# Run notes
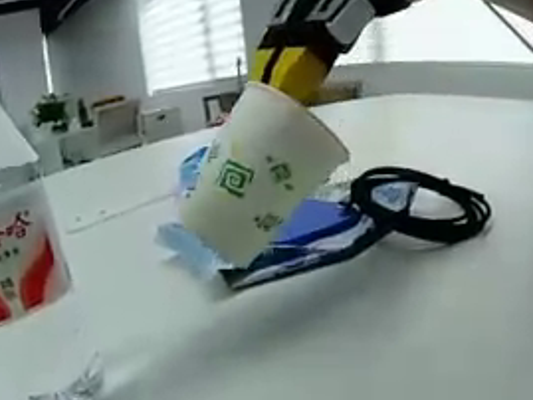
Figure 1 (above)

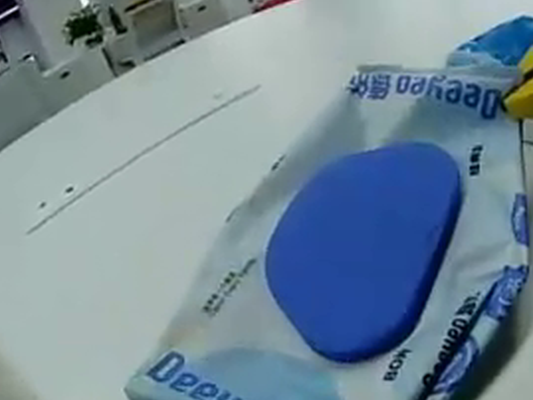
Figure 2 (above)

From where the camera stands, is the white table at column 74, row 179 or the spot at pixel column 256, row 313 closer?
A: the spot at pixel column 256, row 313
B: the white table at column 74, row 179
A
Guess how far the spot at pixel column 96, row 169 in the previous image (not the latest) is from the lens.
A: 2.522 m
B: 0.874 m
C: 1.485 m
B
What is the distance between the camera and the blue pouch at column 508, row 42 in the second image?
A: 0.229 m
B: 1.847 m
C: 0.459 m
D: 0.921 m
A
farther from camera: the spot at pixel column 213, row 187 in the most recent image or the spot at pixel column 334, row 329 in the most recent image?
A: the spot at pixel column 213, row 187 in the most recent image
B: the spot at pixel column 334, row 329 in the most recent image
A
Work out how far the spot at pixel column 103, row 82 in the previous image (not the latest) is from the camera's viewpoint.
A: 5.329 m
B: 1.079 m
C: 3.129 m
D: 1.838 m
A
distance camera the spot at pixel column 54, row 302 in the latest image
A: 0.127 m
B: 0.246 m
B
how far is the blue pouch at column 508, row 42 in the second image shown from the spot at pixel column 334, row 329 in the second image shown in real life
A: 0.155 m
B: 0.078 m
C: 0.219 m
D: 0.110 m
C
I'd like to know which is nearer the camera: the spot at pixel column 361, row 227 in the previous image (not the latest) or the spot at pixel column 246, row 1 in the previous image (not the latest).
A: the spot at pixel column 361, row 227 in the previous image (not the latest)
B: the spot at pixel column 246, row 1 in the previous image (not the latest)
A
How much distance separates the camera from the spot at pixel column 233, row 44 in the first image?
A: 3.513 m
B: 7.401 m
A
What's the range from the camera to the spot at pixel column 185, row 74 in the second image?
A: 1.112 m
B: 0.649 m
B
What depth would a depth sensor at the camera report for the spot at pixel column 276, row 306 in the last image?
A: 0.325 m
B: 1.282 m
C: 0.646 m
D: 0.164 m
D
